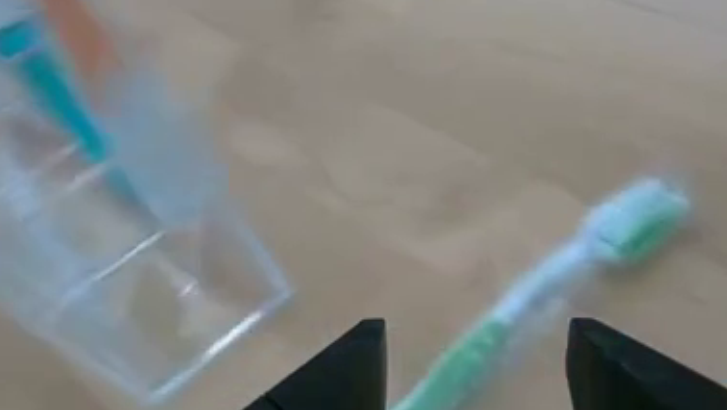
Which one's nearer, the spot at (139, 16) or the spot at (231, 343)? Reply in plain English. The spot at (231, 343) sits closer.
How much is the distance from the spot at (502, 154) to the spot at (231, 343)? Reply in plain English. The distance is about 0.109 meters.
If I'm looking through this camera, how far away is the spot at (174, 68)? Reply in plain English. 0.289 meters.
